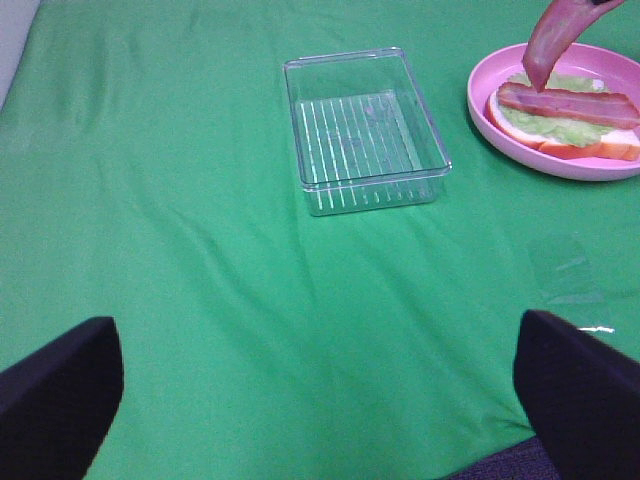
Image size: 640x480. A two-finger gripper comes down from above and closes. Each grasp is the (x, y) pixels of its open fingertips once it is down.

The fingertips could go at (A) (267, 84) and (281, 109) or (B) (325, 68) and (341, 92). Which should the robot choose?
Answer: B

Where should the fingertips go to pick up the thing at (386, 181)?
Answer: [[395, 124], [437, 117]]

